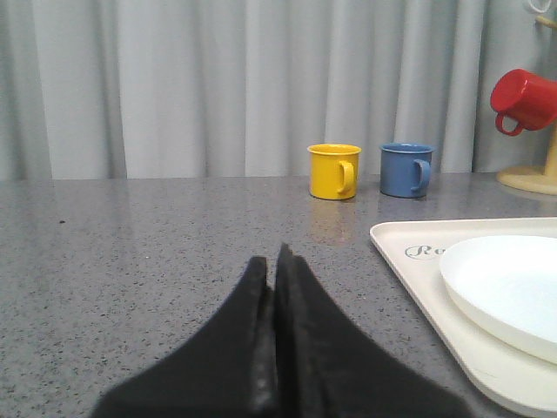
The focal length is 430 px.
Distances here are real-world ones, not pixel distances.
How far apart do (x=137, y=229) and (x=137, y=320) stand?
0.681ft

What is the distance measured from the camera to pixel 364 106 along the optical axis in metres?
0.76

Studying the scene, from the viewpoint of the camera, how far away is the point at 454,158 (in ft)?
2.57

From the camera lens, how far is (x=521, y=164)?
79.2cm

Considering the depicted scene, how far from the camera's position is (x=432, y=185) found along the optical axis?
0.69 metres

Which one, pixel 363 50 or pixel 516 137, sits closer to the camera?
pixel 363 50

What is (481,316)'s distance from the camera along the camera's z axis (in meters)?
0.29

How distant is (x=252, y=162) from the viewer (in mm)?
762

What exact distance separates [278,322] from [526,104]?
2.226 ft

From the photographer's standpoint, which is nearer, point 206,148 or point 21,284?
point 21,284

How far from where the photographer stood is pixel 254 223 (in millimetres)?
526

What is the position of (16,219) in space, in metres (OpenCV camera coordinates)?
(-0.336, 0.037, 0.552)

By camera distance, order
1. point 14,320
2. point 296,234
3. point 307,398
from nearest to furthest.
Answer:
point 307,398 < point 14,320 < point 296,234

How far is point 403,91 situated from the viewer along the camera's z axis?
0.76 meters

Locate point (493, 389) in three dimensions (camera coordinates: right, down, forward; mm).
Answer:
(114, 106, 228)

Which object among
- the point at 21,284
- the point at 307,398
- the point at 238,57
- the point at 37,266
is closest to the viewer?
the point at 307,398

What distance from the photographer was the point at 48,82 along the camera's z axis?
0.70 metres

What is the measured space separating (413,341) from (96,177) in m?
0.63

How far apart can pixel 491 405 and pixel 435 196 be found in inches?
16.87

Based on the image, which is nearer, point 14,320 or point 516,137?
point 14,320

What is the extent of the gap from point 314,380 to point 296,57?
720mm

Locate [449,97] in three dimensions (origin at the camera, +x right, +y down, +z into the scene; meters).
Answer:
(0.306, -0.165, 0.772)

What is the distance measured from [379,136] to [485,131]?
0.19 meters
